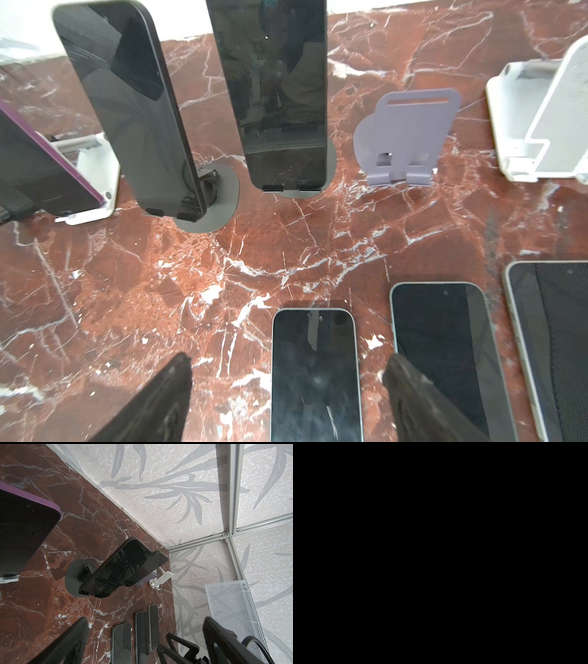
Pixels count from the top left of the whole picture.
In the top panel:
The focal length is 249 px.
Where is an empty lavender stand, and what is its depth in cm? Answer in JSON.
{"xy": [407, 134], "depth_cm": 20.4}
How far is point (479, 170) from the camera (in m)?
0.24
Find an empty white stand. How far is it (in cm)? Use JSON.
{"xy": [572, 115], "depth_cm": 18.6}
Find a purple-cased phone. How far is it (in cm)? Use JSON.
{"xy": [11, 146], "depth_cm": 22.9}
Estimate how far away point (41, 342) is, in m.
0.27
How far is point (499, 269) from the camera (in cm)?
21.1
